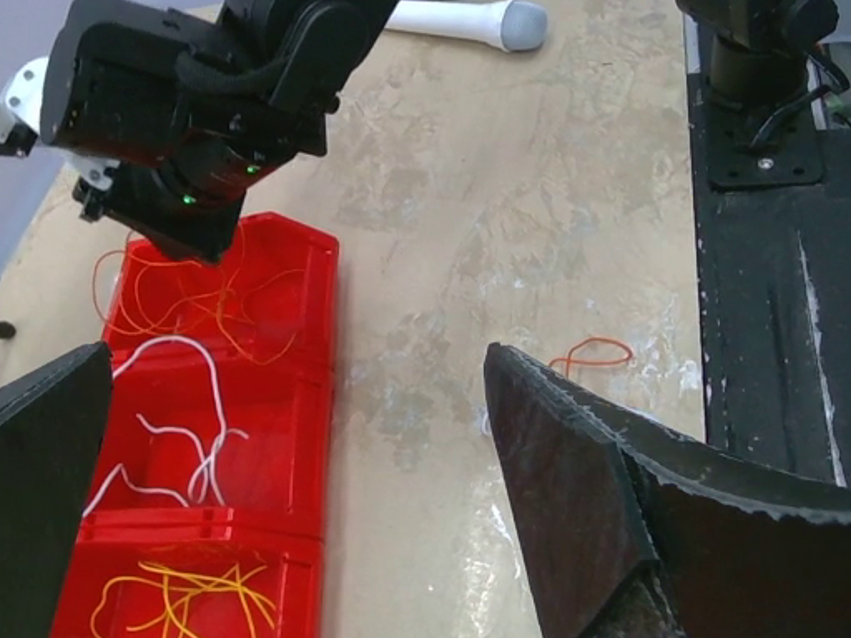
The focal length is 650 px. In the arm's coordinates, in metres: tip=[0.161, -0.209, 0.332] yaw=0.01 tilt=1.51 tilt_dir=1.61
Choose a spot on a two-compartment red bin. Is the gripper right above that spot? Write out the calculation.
Two-compartment red bin: pixel (260, 309)
Spot straight below the gripper: (511, 598)
Error right in the picture ≈ -0.177 m
Error up in the picture ≈ 0.240 m
Picture right, in the arm's axes = (cos(yaw), sin(yaw)) = (cos(0.01), sin(0.01)) = (1.000, 0.010)
Picture up, in the arm's axes = (-sin(yaw), cos(yaw)) = (-0.010, 1.000)
Move = error right * picture right + error up * picture up = -0.177 * (1.000, 0.010) + 0.240 * (-0.010, 1.000) = (-0.179, 0.238) m
Goal = tip + move = (0.161, -0.209) + (-0.179, 0.238) = (-0.018, 0.029) m
Length of the move = sqrt((-0.179)^2 + 0.238^2) = 0.298 m
Lined up (within 0.02 m)? 0.298 >= 0.02, so no
